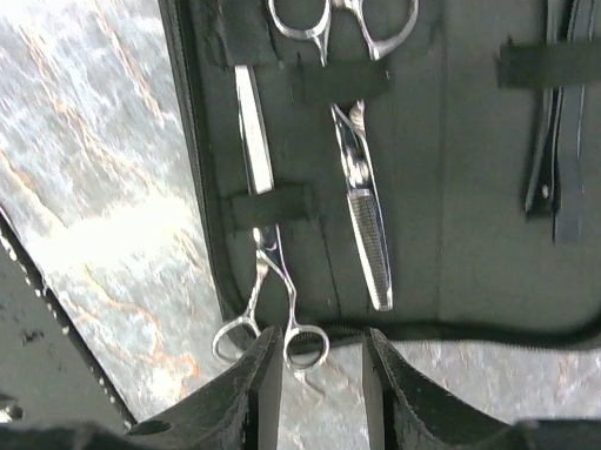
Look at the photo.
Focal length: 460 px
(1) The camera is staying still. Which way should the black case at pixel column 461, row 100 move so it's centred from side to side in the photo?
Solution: left
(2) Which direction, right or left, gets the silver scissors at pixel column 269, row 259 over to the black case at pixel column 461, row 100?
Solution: right
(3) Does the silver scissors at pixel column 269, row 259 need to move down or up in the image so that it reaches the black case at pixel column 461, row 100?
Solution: up
